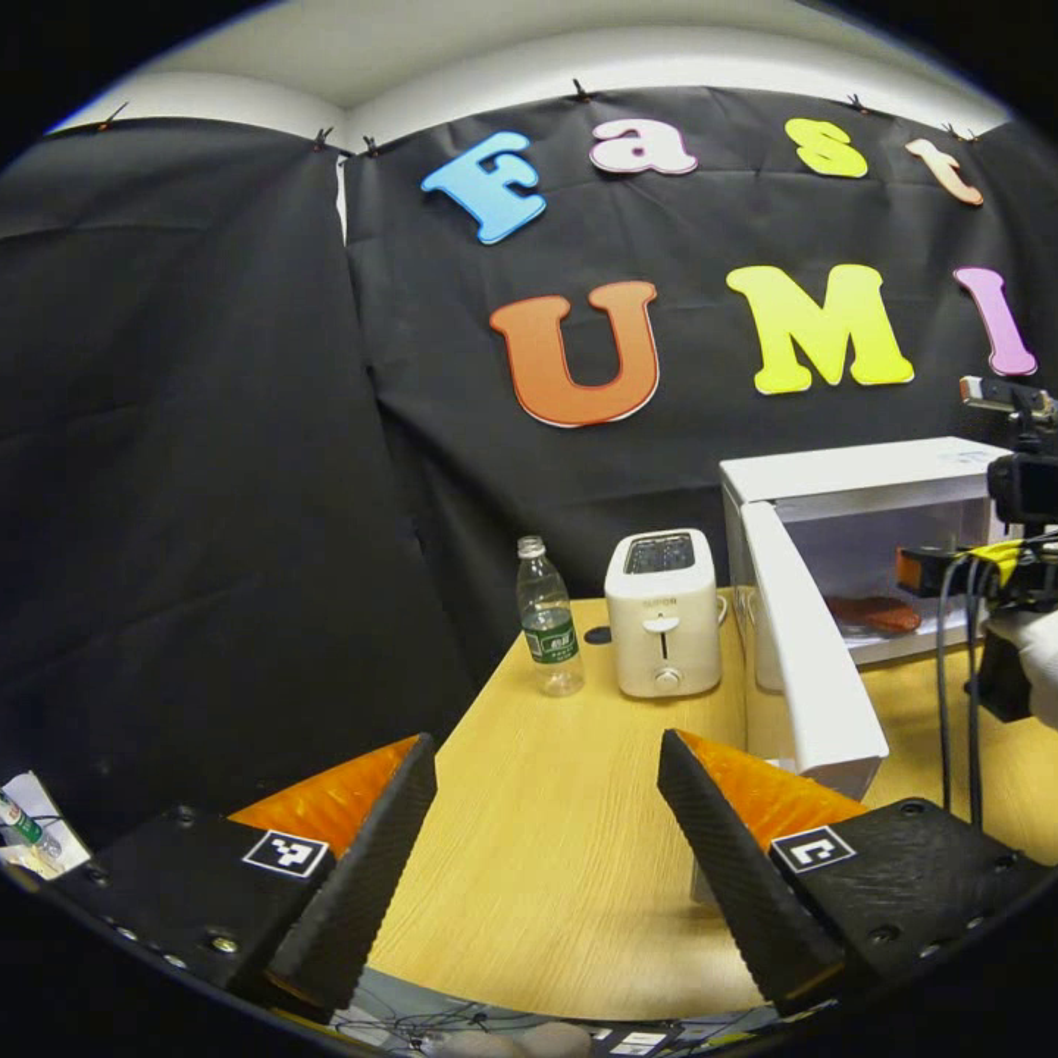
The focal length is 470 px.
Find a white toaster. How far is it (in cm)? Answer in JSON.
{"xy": [663, 613], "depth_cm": 45.9}
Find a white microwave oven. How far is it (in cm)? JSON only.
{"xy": [867, 473], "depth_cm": 41.3}
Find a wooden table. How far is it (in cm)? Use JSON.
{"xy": [562, 882], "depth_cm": 25.9}
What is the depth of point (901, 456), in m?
0.466
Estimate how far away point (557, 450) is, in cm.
82.8
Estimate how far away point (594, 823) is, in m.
0.320
